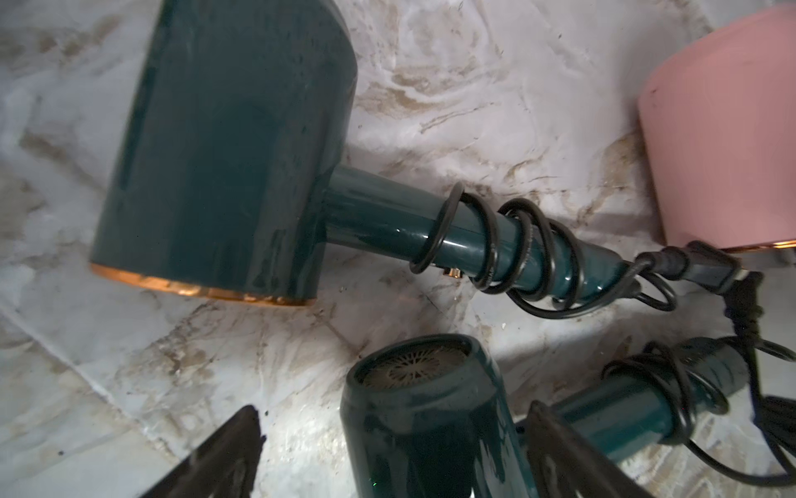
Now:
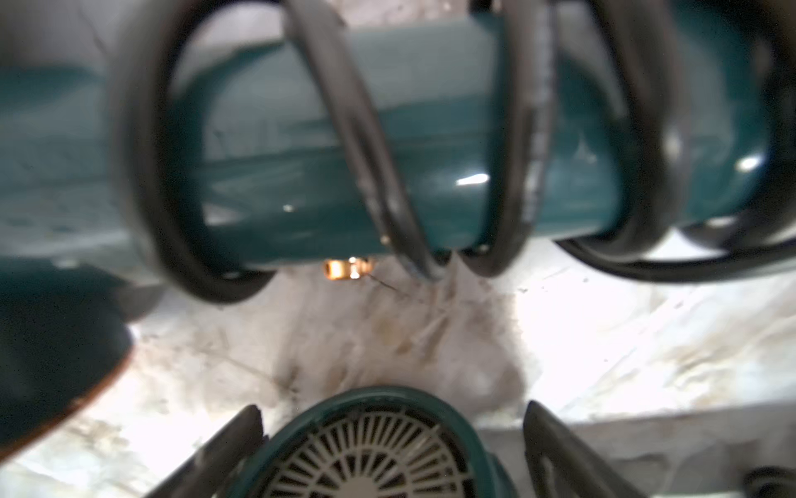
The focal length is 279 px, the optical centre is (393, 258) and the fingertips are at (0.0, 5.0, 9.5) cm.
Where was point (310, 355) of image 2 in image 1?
[379, 334]
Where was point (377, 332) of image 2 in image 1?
[420, 329]
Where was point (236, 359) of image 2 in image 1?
[333, 325]
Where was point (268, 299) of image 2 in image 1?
[370, 295]
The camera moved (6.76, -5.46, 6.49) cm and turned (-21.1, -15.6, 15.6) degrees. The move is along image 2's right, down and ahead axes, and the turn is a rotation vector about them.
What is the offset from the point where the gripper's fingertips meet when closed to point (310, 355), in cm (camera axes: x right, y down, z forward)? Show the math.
Match in image 1: (379, 334)
Lens distortion: small
Corrected for the turn = (379, 334) rotated by (21.1, 15.6, -15.6) degrees = (462, 221)
Disparity in x = 462 - 310 = 152 px
Pixels from centre = 462 - 393 = 69 px
Depth = (focal length * move right - pixels from centre * move ahead) / disparity = (279 * 6.76 - 69 * 6.49) / 152 = (1886.04 - 447.81) / 152 = 1438.23 / 152 = 9.5 cm
Right of the camera ~ -2.8 cm
Down from the camera ~ 3.1 cm
Offset = (right, down, depth) - fingertips = (-2.8, 3.1, 9.5) - (0.0, 5.0, 9.5) = (-2.8, -1.9, 0.0) cm
Would closing now pinch that exact spot? maybe
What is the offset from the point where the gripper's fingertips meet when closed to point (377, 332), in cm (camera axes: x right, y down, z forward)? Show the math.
Match in image 1: (420, 329)
Lens distortion: small
Corrected for the turn = (420, 329) rotated by (21.1, 15.6, -15.6) degrees = (505, 205)
Disparity in x = 505 - 377 = 128 px
Pixels from centre = 505 - 393 = 112 px
Depth = (focal length * move right - pixels from centre * move ahead) / disparity = (279 * 6.76 - 112 * 6.49) / 128 = (1886.04 - 726.88) / 128 = 1159.16 / 128 = 9.1 cm
Right of the camera ~ -0.5 cm
Down from the camera ~ 2.2 cm
Offset = (right, down, depth) - fingertips = (-0.5, 2.2, 9.1) - (0.0, 5.0, 9.5) = (-0.5, -2.8, -0.4) cm
Would closing now pinch that exact spot? no
